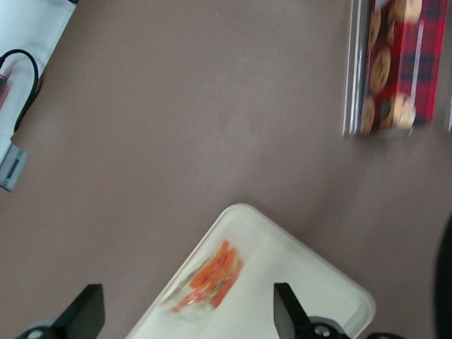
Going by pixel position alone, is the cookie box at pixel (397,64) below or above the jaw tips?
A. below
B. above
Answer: B. above
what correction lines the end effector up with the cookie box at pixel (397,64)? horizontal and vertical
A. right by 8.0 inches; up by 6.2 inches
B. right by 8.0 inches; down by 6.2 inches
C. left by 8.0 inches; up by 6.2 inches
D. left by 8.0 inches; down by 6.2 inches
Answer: A. right by 8.0 inches; up by 6.2 inches
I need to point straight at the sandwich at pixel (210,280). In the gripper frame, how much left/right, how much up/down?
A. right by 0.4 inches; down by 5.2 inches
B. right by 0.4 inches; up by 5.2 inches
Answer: A. right by 0.4 inches; down by 5.2 inches
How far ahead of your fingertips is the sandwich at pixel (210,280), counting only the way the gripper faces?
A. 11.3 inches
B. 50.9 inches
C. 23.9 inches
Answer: A. 11.3 inches
